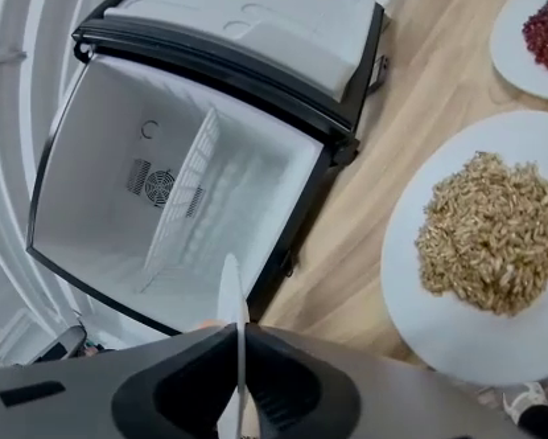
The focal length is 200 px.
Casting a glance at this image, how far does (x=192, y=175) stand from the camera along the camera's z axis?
1.112 ft

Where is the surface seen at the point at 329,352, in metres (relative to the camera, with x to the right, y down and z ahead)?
(0.025, 0.055, 0.074)

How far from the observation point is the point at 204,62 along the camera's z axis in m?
0.205

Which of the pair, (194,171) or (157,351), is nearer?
(157,351)

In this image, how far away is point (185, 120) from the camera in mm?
414

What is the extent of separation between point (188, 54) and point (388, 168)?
0.275 m

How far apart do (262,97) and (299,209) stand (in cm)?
16.4

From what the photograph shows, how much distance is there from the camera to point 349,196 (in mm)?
258

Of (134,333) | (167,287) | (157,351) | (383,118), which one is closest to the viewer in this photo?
(157,351)

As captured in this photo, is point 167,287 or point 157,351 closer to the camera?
point 157,351

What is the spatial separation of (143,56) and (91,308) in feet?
8.922

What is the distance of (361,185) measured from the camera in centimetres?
24.3

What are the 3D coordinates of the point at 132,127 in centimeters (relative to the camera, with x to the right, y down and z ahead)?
(-34.0, -23.3, 39.3)

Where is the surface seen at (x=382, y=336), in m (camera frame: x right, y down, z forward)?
(0.080, 0.082, 0.124)

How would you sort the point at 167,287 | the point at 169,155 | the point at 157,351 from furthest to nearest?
1. the point at 169,155
2. the point at 167,287
3. the point at 157,351

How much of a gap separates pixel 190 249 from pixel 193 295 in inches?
5.03

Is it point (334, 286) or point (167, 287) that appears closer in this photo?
point (334, 286)

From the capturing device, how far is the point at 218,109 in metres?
0.287

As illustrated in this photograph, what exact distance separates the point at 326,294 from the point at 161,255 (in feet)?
1.070

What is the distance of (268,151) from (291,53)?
0.724 ft

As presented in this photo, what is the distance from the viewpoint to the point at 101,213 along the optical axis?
407 mm

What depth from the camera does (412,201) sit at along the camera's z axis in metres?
0.144

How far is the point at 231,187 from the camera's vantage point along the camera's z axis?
47.6 cm
